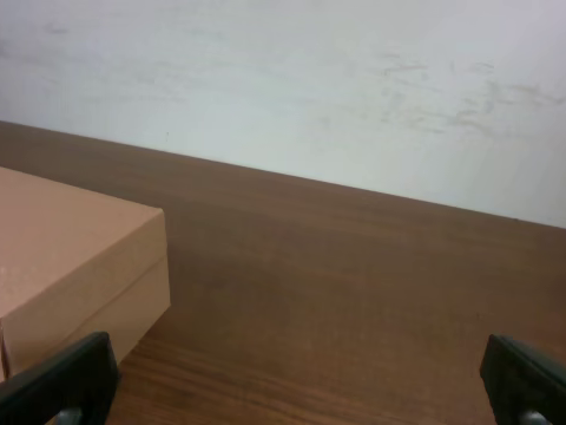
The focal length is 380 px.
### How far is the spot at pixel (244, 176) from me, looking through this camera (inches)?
24.3 inches

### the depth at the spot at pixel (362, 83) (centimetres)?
55.1 centimetres

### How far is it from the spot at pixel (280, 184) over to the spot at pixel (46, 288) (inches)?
16.5 inches

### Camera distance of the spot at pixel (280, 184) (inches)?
23.7 inches

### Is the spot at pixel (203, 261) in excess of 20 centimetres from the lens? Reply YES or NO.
YES

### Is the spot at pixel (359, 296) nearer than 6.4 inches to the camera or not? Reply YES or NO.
NO

